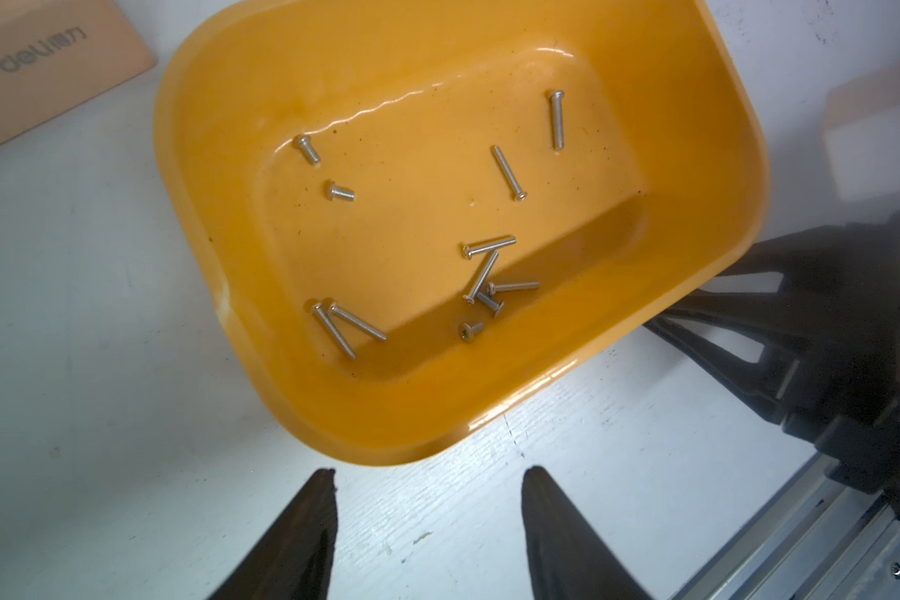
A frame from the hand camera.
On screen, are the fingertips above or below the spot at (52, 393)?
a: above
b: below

b

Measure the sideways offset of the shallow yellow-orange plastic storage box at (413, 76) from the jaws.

left 1.1 centimeters

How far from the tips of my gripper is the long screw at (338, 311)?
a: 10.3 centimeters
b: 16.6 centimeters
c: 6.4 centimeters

a

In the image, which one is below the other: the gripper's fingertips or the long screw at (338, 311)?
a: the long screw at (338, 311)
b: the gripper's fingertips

b

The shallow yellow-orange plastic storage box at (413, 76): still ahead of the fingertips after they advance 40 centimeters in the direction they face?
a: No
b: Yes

a

